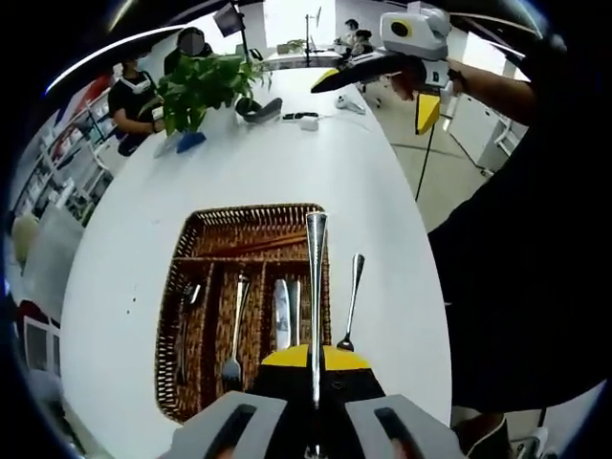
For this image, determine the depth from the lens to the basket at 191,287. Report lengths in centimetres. 29.0 centimetres.
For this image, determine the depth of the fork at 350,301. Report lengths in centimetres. 28.9 centimetres.
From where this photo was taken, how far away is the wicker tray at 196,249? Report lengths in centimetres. 33.0 centimetres.
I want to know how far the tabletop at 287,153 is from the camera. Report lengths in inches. 18.5 inches.
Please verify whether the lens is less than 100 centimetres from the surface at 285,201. Yes.
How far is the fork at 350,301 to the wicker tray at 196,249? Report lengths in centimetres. 28.9 centimetres.
